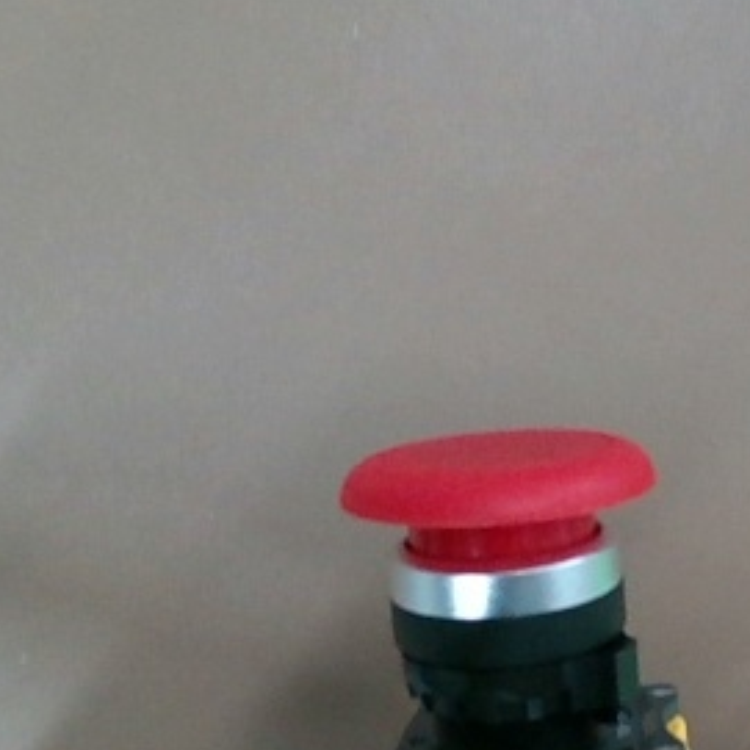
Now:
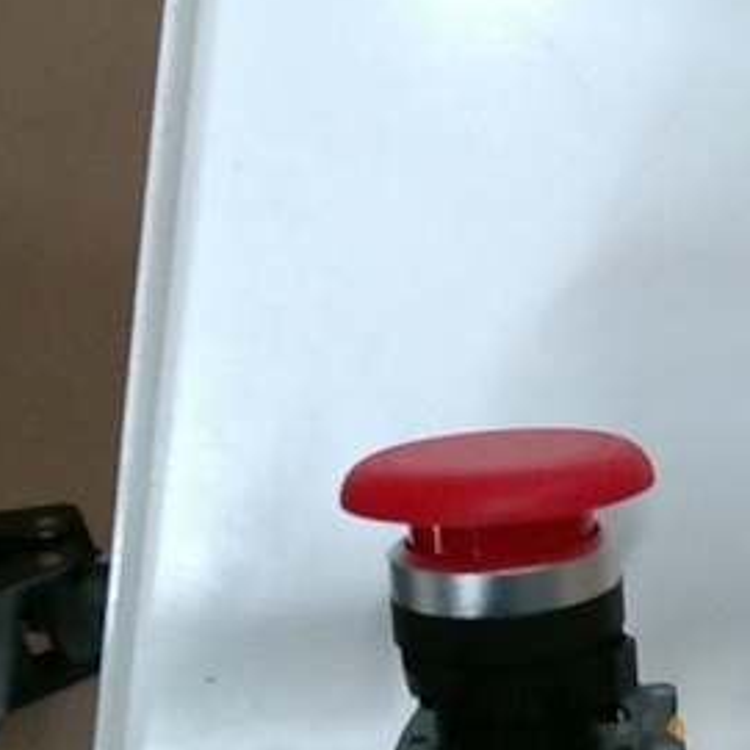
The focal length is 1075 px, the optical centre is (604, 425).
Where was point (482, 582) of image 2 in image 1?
moved
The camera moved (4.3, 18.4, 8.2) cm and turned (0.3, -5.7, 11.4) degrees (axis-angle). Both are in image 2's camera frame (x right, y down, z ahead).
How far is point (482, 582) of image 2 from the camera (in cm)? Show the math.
Match in image 1: it moved, so can't triangulate
Depth by eye ≈ 12.9 cm
